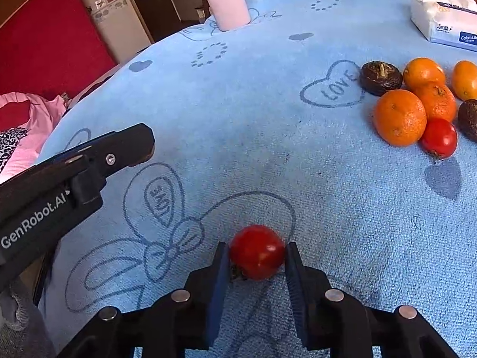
How far off is the red tomato at pixel (256,248) from whoever took this picture, in cm? No need to be exact. Tell me briefly.
Answer: Maybe 11 cm.
From this photo, how wide is the red tomato at pixel (256,248), in cm? No need to be exact. Tell me briefly.
Answer: roughly 3 cm
